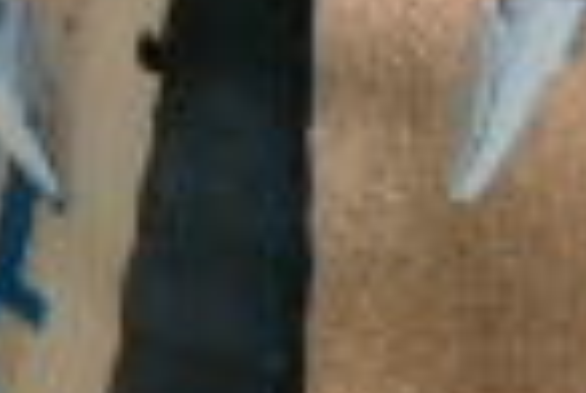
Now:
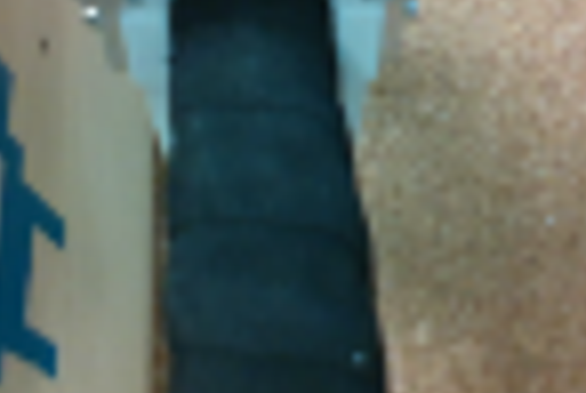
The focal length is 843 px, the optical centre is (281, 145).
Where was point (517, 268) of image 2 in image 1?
[349, 280]
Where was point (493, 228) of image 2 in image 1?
[337, 241]
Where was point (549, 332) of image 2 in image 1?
[363, 342]
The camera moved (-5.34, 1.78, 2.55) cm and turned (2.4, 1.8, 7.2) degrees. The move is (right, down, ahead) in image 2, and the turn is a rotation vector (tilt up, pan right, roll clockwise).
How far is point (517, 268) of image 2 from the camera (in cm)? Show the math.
Match in image 1: (349, 280)
Lens distortion: small
With the camera's turn undone = (349, 280) rotated by (-2.4, -1.8, -7.2) degrees = (342, 308)
Parallax in x = 342 - 517 = -175 px
Pixels from centre = 342 - 281 = 61 px
Depth = (focal length · move right - pixels from centre · move ahead) / parallax = (843 · (-5.34) - 61 · 2.55) / (-175) = (-4501.62 - 155.55) / (-175) = -4657.17 / (-175) = 26.6 cm
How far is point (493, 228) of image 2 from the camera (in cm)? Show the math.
Match in image 1: (337, 241)
Lens distortion: small
With the camera's turn undone = (337, 241) rotated by (-2.4, -1.8, -7.2) degrees = (325, 271)
Parallax in x = 325 - 493 = -168 px
Pixels from centre = 325 - 281 = 44 px
Depth = (focal length · move right - pixels from centre · move ahead) / parallax = (843 · (-5.34) - 44 · 2.55) / (-168) = (-4501.62 - 112.2) / (-168) = -4613.82 / (-168) = 27.5 cm
